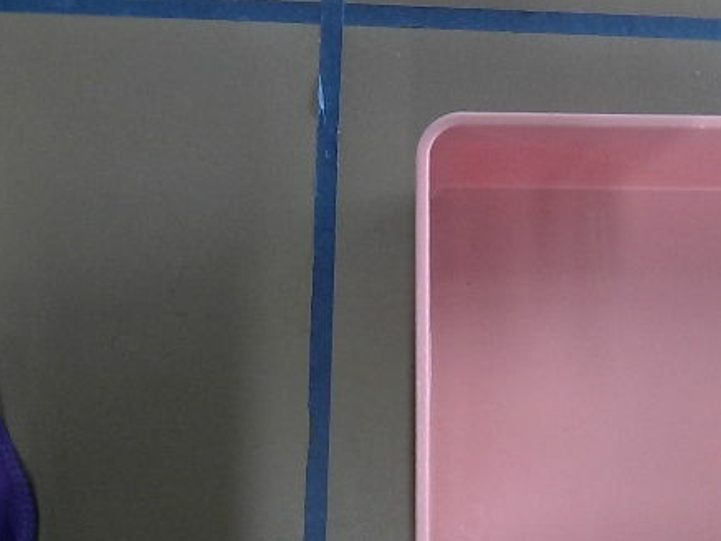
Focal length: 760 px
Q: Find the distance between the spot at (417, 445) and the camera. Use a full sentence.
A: The spot at (417, 445) sits 24.9 centimetres from the camera.
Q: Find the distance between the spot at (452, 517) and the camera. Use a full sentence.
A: The spot at (452, 517) sits 34.5 centimetres from the camera.
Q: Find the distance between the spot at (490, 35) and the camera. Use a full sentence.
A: The spot at (490, 35) sits 35.0 centimetres from the camera.
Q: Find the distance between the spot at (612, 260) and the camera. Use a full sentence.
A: The spot at (612, 260) sits 34.3 centimetres from the camera.
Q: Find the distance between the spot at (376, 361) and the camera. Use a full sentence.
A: The spot at (376, 361) sits 34.8 centimetres from the camera.
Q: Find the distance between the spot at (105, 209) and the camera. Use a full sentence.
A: The spot at (105, 209) sits 35.1 centimetres from the camera.
